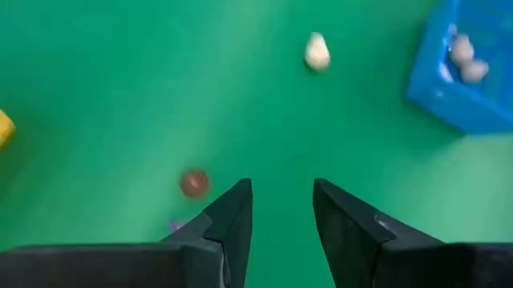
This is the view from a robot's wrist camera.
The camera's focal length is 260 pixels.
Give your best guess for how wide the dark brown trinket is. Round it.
0.02 m
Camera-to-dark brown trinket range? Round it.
0.20 m
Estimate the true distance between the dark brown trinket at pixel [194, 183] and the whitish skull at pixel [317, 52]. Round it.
0.17 m
